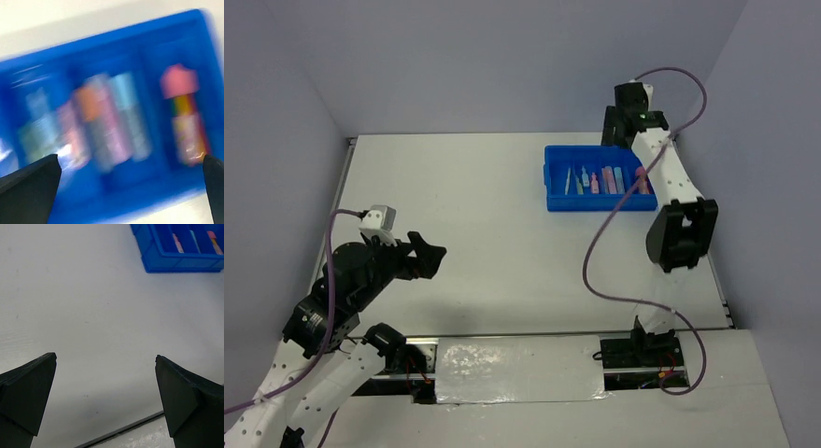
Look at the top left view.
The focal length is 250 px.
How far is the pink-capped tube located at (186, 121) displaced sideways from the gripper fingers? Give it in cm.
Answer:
right 6.2 centimeters
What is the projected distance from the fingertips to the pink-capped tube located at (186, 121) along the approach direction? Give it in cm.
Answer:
13.0 centimeters
